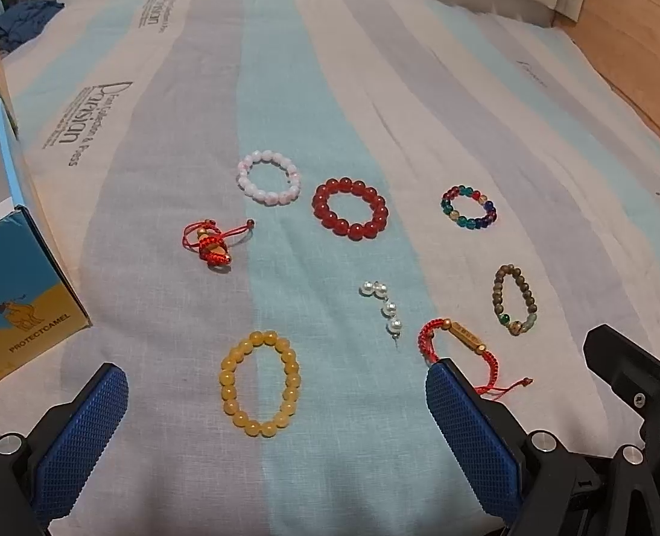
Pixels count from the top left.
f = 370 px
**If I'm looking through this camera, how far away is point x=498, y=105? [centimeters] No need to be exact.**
61 cm, roughly.

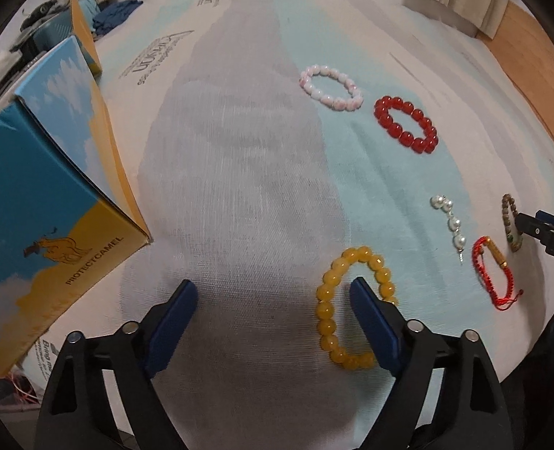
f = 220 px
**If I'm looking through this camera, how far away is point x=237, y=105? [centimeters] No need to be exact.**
18 cm, roughly.

